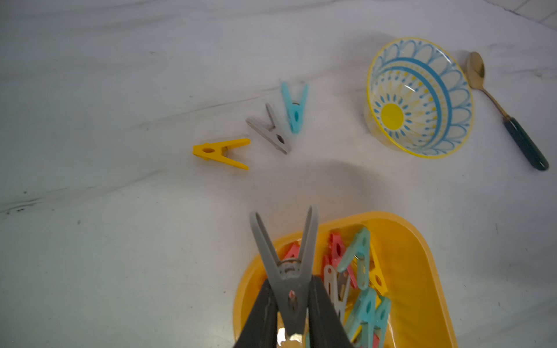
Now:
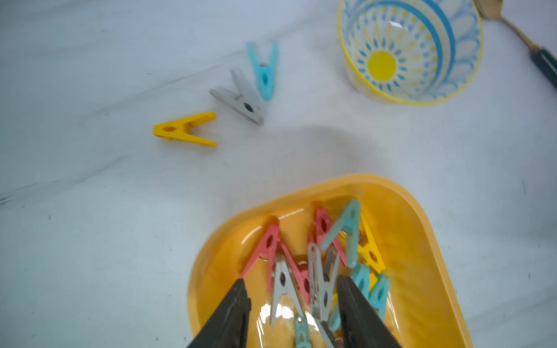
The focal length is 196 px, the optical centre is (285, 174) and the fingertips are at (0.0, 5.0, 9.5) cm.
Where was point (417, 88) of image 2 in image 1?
[419, 139]
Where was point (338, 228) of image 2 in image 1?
[353, 254]
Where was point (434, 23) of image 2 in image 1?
[436, 90]
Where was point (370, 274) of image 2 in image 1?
[375, 296]
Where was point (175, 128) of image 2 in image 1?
[213, 150]
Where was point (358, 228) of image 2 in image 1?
[369, 255]
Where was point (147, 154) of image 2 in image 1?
[184, 170]
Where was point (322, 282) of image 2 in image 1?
[336, 301]
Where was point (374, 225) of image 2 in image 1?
[380, 252]
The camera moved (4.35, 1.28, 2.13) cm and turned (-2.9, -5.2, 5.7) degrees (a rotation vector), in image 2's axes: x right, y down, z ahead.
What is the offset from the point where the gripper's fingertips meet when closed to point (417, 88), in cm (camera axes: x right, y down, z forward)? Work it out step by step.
In image 1: (419, 139)
Lens distortion: small
Corrected for the turn = (419, 139) rotated by (2.9, 5.2, -5.7) degrees = (444, 111)
Disparity in x = 444 − 417 = 27 px
Pixels from centre = 444 − 285 = 159 px
Depth = (focal length × move right − pixels from centre × move ahead) ÷ disparity = (196 × 4.35 − 159 × 2.13) ÷ 27 = (852.6 − 338.67) ÷ 27 = 513.93 ÷ 27 = 19.0 cm
Right of the camera ≈ 12.7 cm
Down from the camera ≈ -7.8 cm
From the fingertips = (right, down, depth) − fingertips = (12.7, -7.8, 19.0) − (0.0, 5.0, 9.5) = (12.7, -12.8, 9.5) cm
Is that point where the fingertips would close? no
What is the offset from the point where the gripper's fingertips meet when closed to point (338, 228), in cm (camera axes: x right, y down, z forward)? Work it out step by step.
In image 1: (353, 254)
Lens distortion: small
Corrected for the turn = (353, 254) rotated by (2.9, 5.2, -5.7) degrees = (380, 237)
Disparity in x = 380 − 338 = 42 px
Pixels from centre = 380 − 285 = 95 px
Depth = (focal length × move right − pixels from centre × move ahead) ÷ disparity = (196 × 4.35 − 95 × 2.13) ÷ 42 = (852.6 − 202.35) ÷ 42 = 650.25 ÷ 42 = 15.5 cm
Right of the camera ≈ 4.2 cm
Down from the camera ≈ 4.0 cm
From the fingertips = (right, down, depth) − fingertips = (4.2, 4.0, 15.5) − (0.0, 5.0, 9.5) = (4.2, -1.0, 6.0) cm
Is that point where the fingertips would close? no
